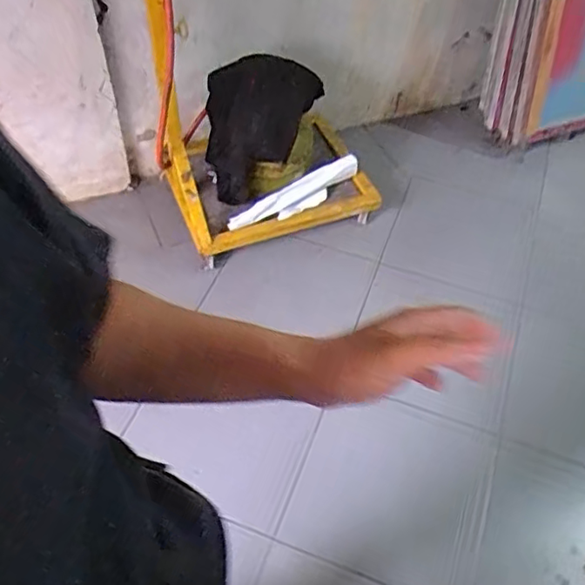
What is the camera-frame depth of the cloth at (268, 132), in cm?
162.4
